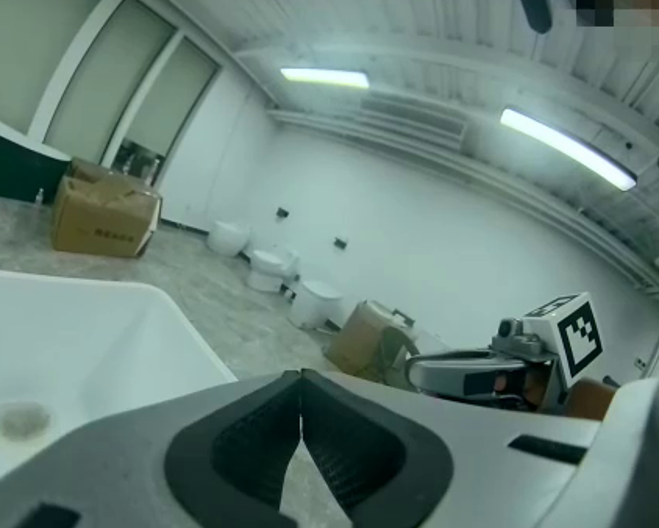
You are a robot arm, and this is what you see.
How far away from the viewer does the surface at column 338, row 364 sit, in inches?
approximately 90.2 in

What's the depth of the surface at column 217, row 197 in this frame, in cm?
approximately 376.9 cm

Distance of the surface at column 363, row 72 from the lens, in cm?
approximately 194.2 cm

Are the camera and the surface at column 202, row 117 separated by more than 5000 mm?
no

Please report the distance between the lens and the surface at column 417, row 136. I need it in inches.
approximately 104.5 in

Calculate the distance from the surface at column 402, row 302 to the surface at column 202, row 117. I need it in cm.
approximately 396.8 cm

